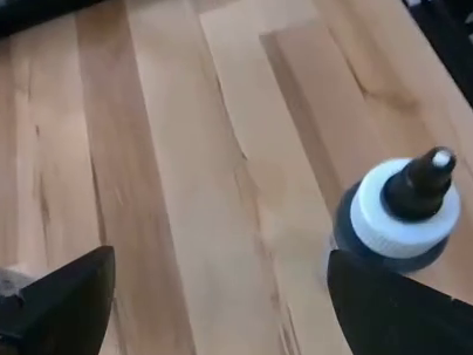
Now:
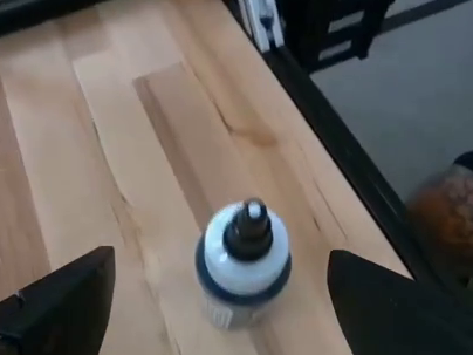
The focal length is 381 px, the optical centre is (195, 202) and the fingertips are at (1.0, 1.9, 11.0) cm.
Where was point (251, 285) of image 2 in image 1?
[405, 248]
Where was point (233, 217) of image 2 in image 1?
[403, 168]
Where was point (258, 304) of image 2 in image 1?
[404, 272]
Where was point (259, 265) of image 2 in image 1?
[422, 226]
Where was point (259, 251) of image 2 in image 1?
[430, 208]
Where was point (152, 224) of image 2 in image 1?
[272, 183]
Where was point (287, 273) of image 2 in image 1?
[445, 243]
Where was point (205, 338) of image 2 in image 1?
[318, 304]
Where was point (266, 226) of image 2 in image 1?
[447, 180]
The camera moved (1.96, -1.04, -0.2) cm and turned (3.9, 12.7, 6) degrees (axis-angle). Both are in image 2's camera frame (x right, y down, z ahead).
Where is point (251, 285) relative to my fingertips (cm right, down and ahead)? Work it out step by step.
Same point in image 1: (405, 248)
Lens distortion: small
Without the rotation = (405, 248) rotated by (-3.9, -12.7, -6) degrees = (311, 253)
Disparity in x = 311 − 251 = 60 px
Pixels from centre = 311 − 195 = 116 px
Depth = (focal length × move right − pixels from centre × move ahead) ÷ disparity = (381 × 1.96 − 116 × (-0.2)) ÷ 60 = (746.76 − (-23.2)) ÷ 60 = 769.96 ÷ 60 = 12.8 cm
Right of the camera = (x − centre x) × depth ÷ focal length = (251 − 195) × 12.8 ÷ 381 = 1.9 cm
Down from the camera = (y − centre y) × depth ÷ focal length = (285 − 202) × 12.8 ÷ 381 = 2.8 cm
From the fingertips = (right, down, depth) − fingertips = (1.9, 2.8, 12.8) − (1.0, 1.9, 11.0) = (0.9, 0.9, 1.8) cm
If I closed now, would that point be between the fingertips? maybe
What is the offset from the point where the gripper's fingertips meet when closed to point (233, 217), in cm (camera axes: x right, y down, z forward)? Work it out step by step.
Same point in image 1: (403, 168)
Lens distortion: small
Without the rotation = (403, 168) rotated by (-3.9, -12.7, -6) degrees = (300, 180)
Disparity in x = 300 − 233 = 67 px
Pixels from centre = 300 − 195 = 105 px
Depth = (focal length × move right − pixels from centre × move ahead) ÷ disparity = (381 × 1.96 − 105 × (-0.2)) ÷ 67 = (746.76 − (-21)) ÷ 67 = 767.76 ÷ 67 = 11.5 cm
Right of the camera = (x − centre x) × depth ÷ focal length = (233 − 195) × 11.5 ÷ 381 = 1.1 cm
Down from the camera = (y − centre y) × depth ÷ focal length = (217 − 202) × 11.5 ÷ 381 = 0.5 cm
From the fingertips = (right, down, depth) − fingertips = (1.1, 0.5, 11.5) − (1.0, 1.9, 11.0) = (0.1, -1.4, 0.5) cm
If I closed now, would that point be between the fingertips? maybe
